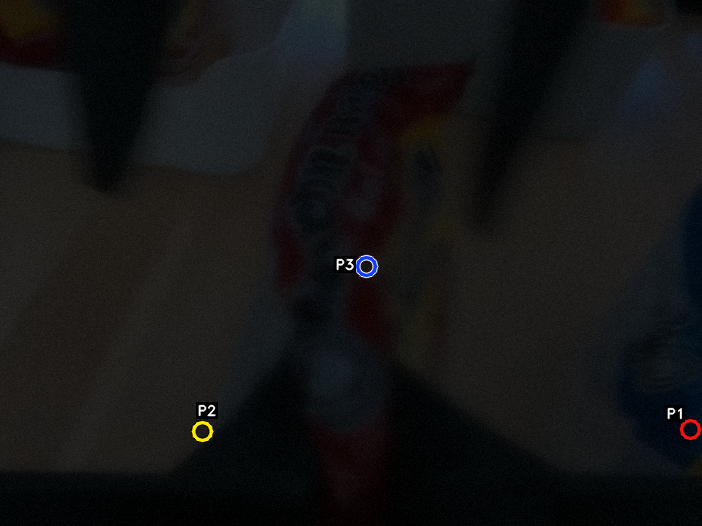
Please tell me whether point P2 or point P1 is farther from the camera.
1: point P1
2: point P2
2
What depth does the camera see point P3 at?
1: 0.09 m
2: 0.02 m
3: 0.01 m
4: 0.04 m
1
